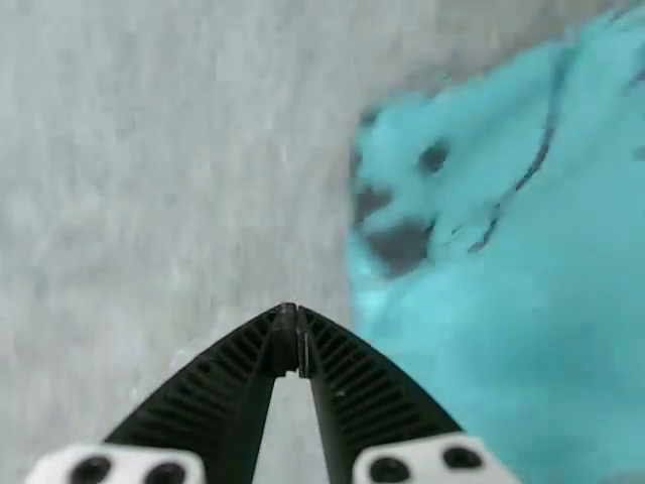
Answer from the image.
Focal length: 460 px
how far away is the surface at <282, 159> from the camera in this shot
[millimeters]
165
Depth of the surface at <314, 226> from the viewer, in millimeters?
170
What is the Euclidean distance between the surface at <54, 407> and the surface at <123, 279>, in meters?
0.068
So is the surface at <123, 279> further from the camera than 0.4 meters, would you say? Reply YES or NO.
NO
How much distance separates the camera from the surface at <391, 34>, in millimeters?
153
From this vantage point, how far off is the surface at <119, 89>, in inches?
6.4
